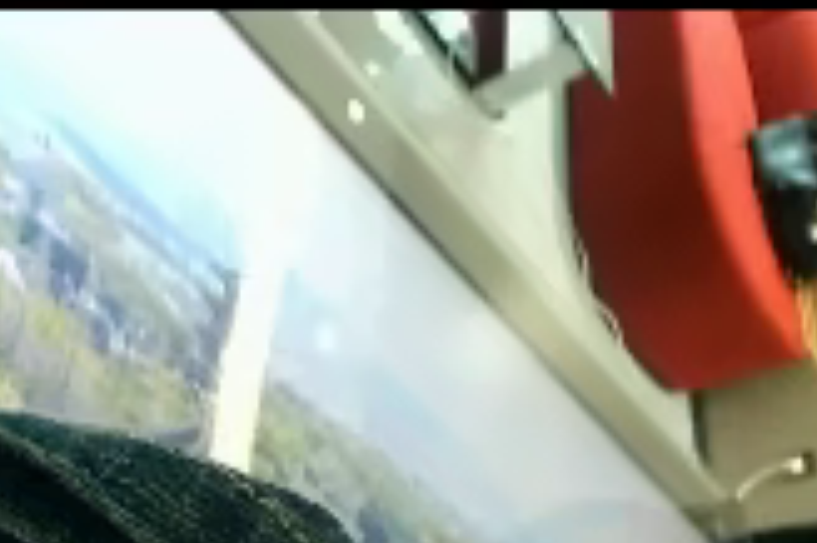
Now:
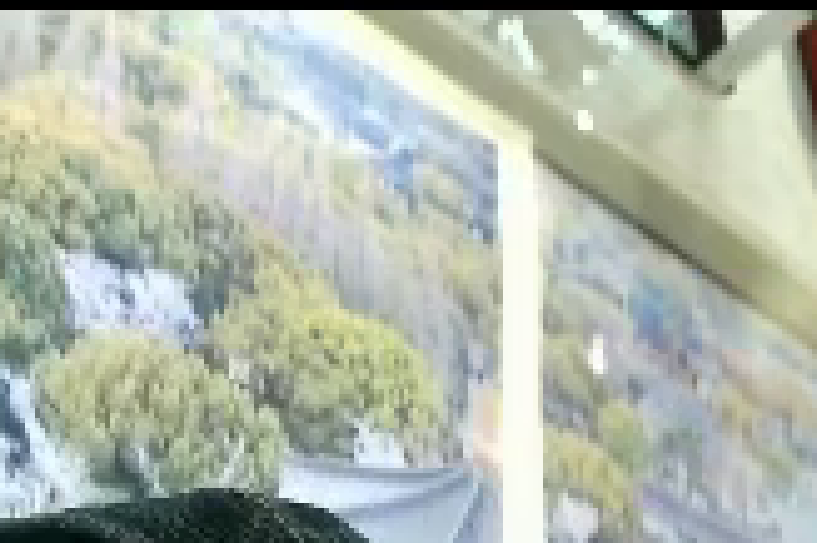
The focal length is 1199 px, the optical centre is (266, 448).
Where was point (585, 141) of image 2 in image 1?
[356, 119]
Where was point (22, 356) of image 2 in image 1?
out of view
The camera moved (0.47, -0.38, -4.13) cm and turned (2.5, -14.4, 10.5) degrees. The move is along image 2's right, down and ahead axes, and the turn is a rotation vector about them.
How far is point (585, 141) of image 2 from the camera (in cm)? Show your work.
In image 1: (356, 119)
Lens distortion: small
With the camera's turn undone = (356, 119) rotated by (-2.5, 14.4, -10.5) degrees = (606, 122)
Parallax in x = 606 - 585 = 21 px
Pixels from centre = 606 - 266 = 340 px
Depth = (focal length · move right - pixels from centre · move ahead) / parallax = (1199 · 0.47 - 340 · (-4.13)) / 21 = (563.53 - (-1404.2)) / 21 = 1967.73 / 21 = 93.7 cm
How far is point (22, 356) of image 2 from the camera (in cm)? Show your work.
In image 1: out of view, so can't triangulate
Depth ≈ 54.0 cm
